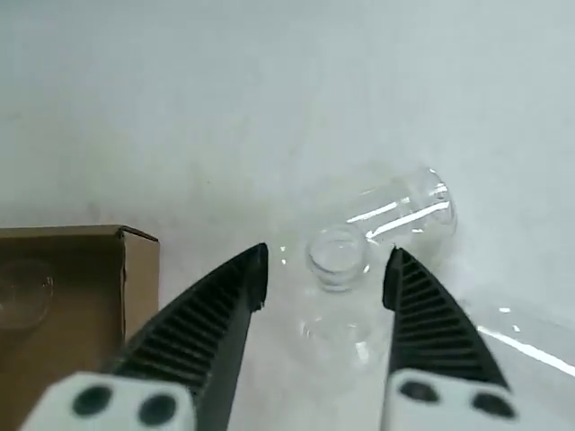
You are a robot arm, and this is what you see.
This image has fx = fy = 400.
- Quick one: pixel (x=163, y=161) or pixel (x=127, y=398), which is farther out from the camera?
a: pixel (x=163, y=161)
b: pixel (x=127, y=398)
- a
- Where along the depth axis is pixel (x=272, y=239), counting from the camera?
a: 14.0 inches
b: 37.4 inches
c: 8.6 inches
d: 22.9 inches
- c
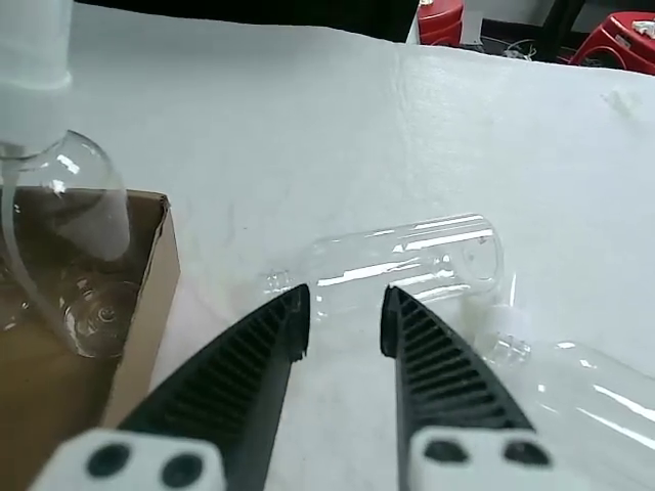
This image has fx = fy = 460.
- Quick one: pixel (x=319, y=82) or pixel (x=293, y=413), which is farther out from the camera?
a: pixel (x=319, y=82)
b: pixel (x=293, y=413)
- a
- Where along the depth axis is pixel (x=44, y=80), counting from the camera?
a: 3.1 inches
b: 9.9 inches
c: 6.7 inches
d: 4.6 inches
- d
